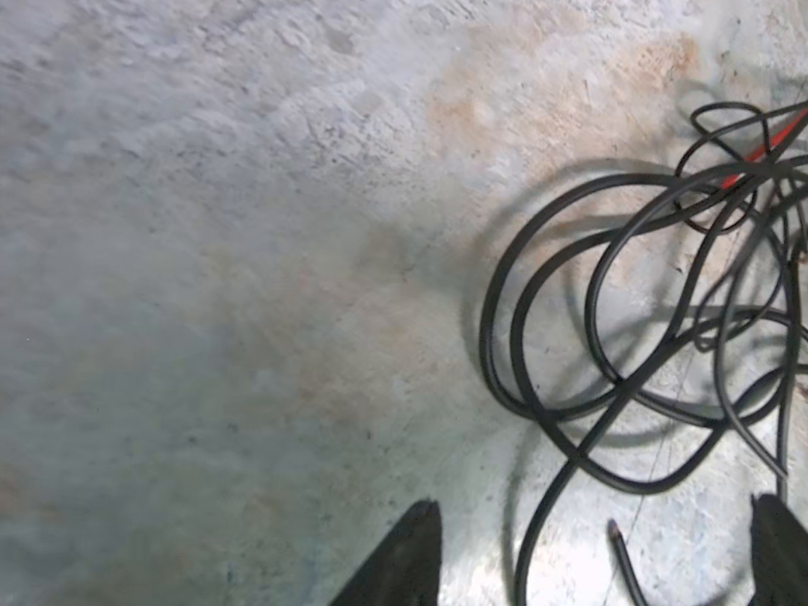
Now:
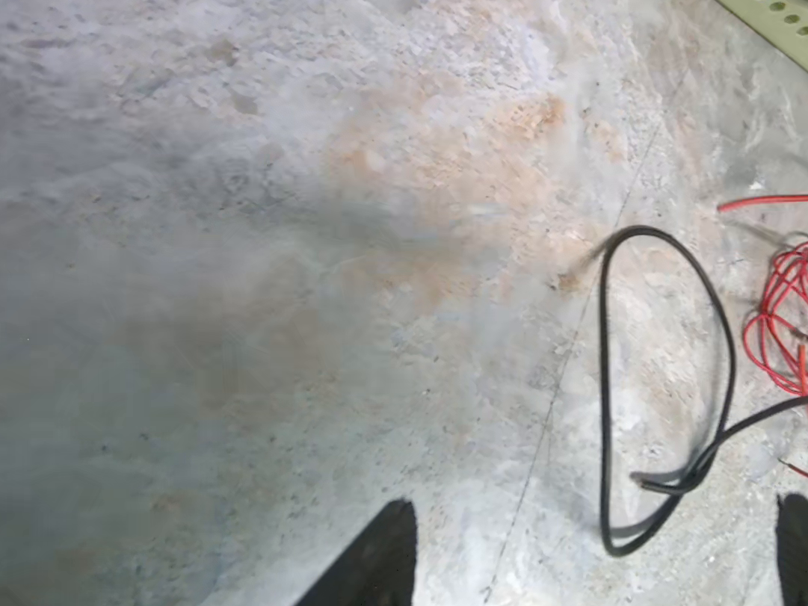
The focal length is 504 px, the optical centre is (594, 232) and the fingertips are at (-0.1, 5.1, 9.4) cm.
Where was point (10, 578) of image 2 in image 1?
[98, 579]
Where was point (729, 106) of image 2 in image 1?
out of view
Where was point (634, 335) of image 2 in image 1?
[769, 330]
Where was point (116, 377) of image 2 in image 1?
[204, 360]
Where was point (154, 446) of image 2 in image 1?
[244, 439]
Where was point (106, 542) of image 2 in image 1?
[196, 544]
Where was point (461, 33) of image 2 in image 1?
out of view
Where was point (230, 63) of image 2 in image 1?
out of view
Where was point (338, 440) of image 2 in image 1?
[440, 440]
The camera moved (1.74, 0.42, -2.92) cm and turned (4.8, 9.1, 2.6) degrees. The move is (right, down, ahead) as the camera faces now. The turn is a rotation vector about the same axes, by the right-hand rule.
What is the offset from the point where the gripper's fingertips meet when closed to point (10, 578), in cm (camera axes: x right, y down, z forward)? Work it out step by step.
In image 1: (98, 579)
Lens distortion: small
Corrected for the turn = (98, 579) rotated by (-4.8, -9.1, -2.6) degrees = (-119, 761)
Parallax in y = 761 - 578 = 183 px
Pixels from centre = 761 - 232 = 529 px
Depth = (focal length × move down - pixels from centre × move ahead) / parallax = (504 × 0.42 - 529 × (-2.92)) / 183 = (211.68 - (-1544.68)) / 183 = 1756.36 / 183 = 9.6 cm
Right of the camera ≈ -11.2 cm
Down from the camera ≈ 6.2 cm
From the fingertips = (right, down, depth) - fingertips = (-11.2, 6.2, 9.6) - (-0.1, 5.1, 9.4) = (-11.1, 1.1, 0.2) cm
Between the fingers? no
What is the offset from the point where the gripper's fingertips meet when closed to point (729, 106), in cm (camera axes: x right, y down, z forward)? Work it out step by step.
In image 1: out of view, so can't triangulate
Depth ≈ 27.7 cm
Right of the camera ≈ 7.4 cm
Down from the camera ≈ -6.5 cm
From the fingertips = (right, down, depth) - fingertips = (7.4, -6.5, 27.7) - (-0.1, 5.1, 9.4) = (7.5, -11.6, 18.3) cm
Between the fingers? no
